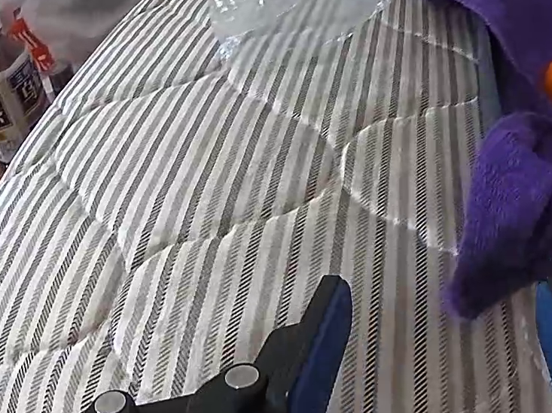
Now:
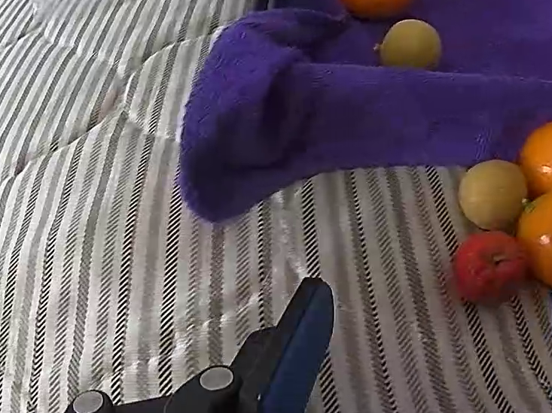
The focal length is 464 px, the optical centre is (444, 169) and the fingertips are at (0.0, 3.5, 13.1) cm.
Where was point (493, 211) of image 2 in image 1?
out of view
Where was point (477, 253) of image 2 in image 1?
out of view
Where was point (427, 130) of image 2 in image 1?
out of view
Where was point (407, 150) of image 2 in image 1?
out of view
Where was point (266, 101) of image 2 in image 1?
[538, 220]
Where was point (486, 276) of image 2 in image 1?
out of view
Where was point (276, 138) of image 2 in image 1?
[533, 248]
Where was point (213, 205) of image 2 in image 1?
[477, 308]
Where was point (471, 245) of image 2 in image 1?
out of view
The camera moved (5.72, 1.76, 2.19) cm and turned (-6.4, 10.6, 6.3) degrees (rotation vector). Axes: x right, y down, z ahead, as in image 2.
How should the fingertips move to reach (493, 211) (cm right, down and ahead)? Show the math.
Match in image 1: out of view, so can't triangulate
Estimated depth ~ 15.3 cm
Right of the camera = (x - centre x) * depth / focal length = (493 - 444) * 15.3 / 464 = 1.6 cm
Down from the camera = (y - centre y) * depth / focal length = (211 - 169) * 15.3 / 464 = 1.4 cm
From the fingertips = (right, down, depth) - fingertips = (1.6, 1.4, 15.3) - (0.0, 3.5, 13.1) = (1.6, -2.1, 2.2) cm
Is that point where the fingertips would close? no
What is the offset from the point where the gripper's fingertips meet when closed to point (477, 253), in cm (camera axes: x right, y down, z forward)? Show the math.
Match in image 1: out of view, so can't triangulate
Estimated depth ~ 13.6 cm
Right of the camera = (x - centre x) * depth / focal length = (477 - 444) * 13.6 / 464 = 1.0 cm
Down from the camera = (y - centre y) * depth / focal length = (253 - 169) * 13.6 / 464 = 2.5 cm
From the fingertips = (right, down, depth) - fingertips = (1.0, 2.5, 13.6) - (0.0, 3.5, 13.1) = (1.0, -1.0, 0.5) cm
Is that point where the fingertips would close? maybe
